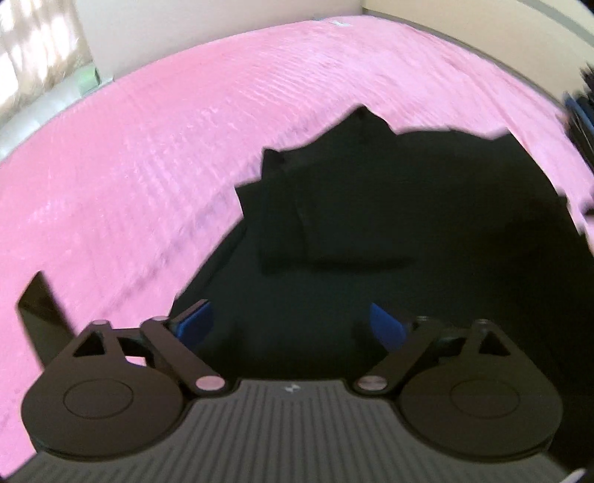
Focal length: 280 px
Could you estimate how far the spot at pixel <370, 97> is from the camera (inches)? 15.6
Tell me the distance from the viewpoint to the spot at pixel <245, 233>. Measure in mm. 258
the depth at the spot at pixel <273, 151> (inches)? 12.5
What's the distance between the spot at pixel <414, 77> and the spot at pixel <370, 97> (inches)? 6.6
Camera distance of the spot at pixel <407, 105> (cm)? 38.6
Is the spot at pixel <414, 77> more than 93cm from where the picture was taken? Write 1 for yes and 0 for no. 0
